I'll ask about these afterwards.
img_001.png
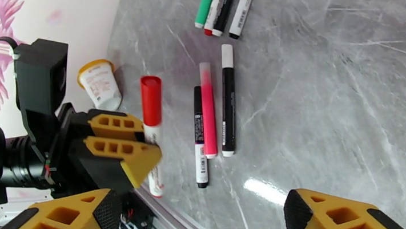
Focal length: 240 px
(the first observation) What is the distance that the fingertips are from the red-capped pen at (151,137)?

About 11.3 centimetres.

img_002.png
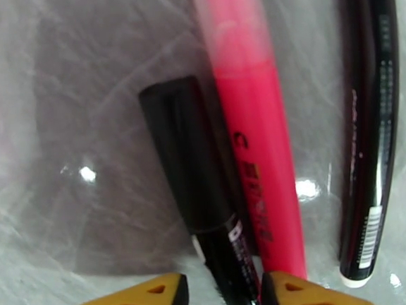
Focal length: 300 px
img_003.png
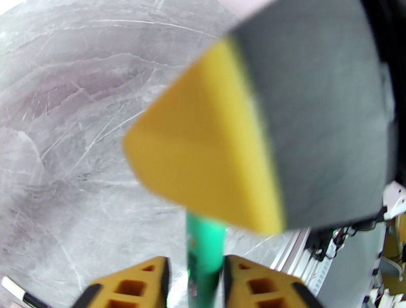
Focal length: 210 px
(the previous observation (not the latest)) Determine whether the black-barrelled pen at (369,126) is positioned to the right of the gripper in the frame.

Yes.

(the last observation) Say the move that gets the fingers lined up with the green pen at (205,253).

Right: 0.0 centimetres; up: 2.3 centimetres.

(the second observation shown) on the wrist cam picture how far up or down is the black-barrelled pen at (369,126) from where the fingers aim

Up: 5.2 centimetres.

